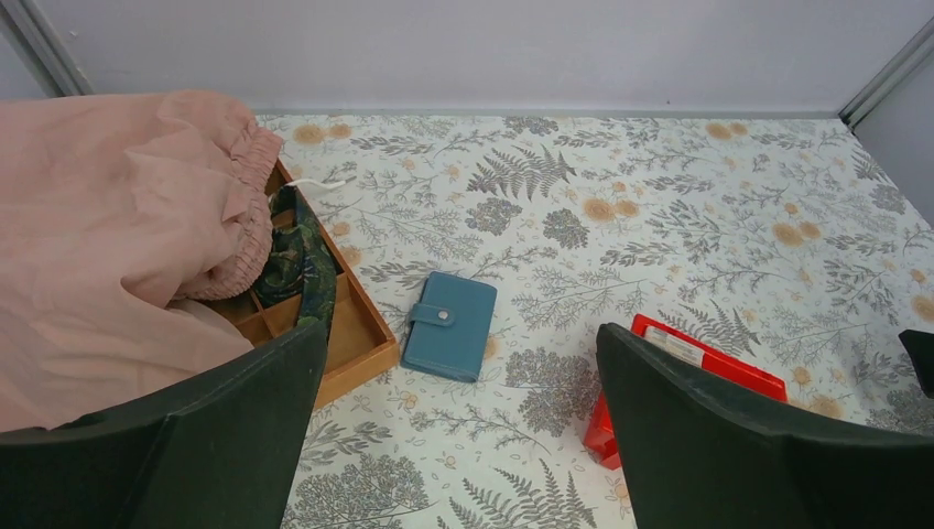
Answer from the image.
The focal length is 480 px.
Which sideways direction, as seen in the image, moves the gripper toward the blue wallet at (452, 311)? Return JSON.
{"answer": "left"}
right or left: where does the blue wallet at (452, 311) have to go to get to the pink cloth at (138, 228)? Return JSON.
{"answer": "left"}
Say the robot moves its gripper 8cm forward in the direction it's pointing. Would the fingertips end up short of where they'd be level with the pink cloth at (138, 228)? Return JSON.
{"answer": true}
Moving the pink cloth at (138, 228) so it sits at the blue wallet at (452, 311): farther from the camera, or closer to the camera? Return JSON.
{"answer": "farther"}
